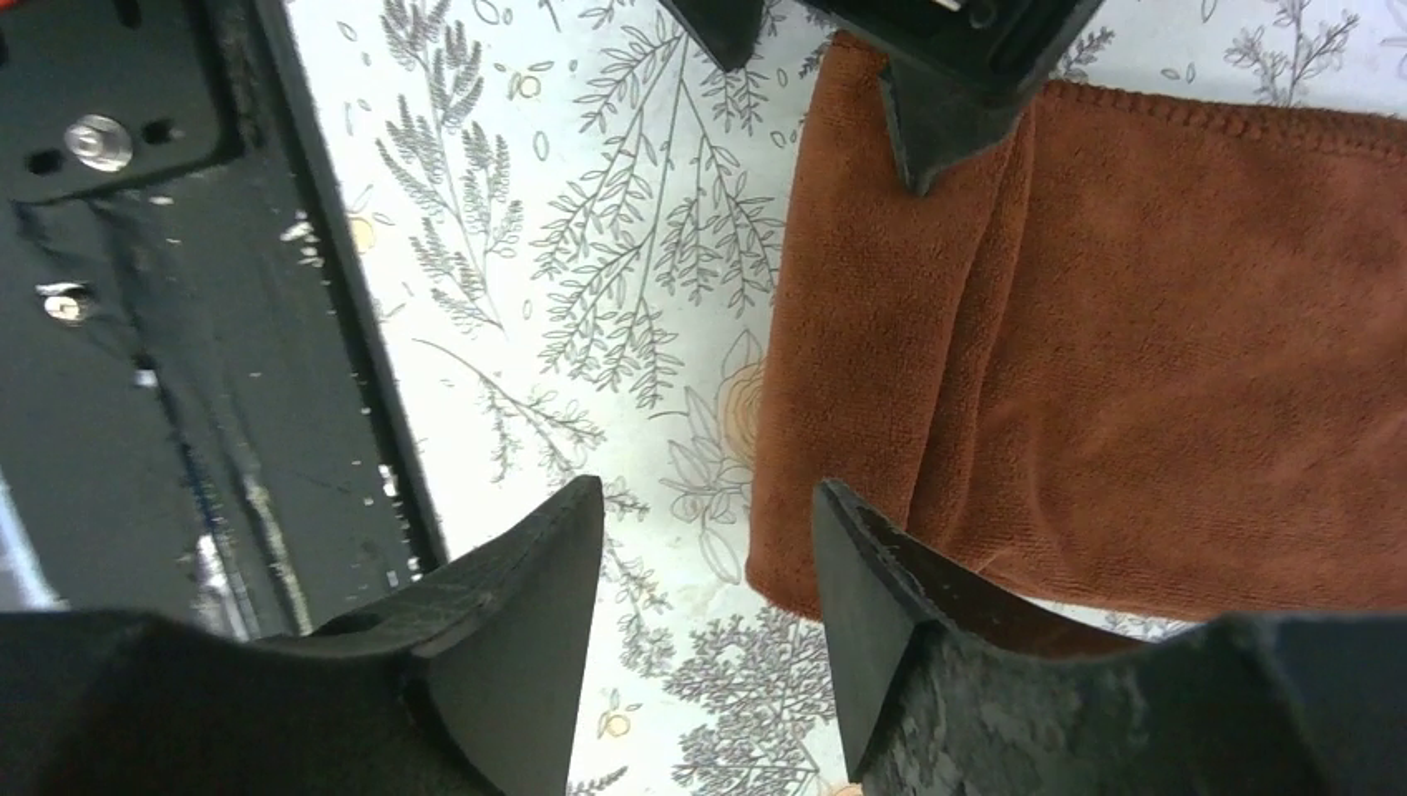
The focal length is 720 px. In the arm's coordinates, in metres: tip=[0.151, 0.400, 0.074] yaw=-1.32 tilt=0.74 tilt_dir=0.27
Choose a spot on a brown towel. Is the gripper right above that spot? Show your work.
Brown towel: pixel (1087, 357)
Spot straight below the gripper: (713, 430)
Error right in the picture ≈ 0.104 m
Error up in the picture ≈ 0.023 m
Picture right, in the arm's axes = (cos(yaw), sin(yaw)) = (cos(-1.32), sin(-1.32)) = (0.248, -0.969)
Picture up, in the arm's axes = (-sin(yaw), cos(yaw)) = (0.969, 0.248)
Move = error right × picture right + error up × picture up = 0.104 × (0.248, -0.969) + 0.023 × (0.969, 0.248) = (0.048, -0.095) m
New position = tip + move = (0.151, 0.400) + (0.048, -0.095) = (0.199, 0.305) m
Length of the move = √(0.048² + (-0.095)²) = 0.106 m
Lined up (within 0.02 m)? 0.106 ≥ 0.02, so no
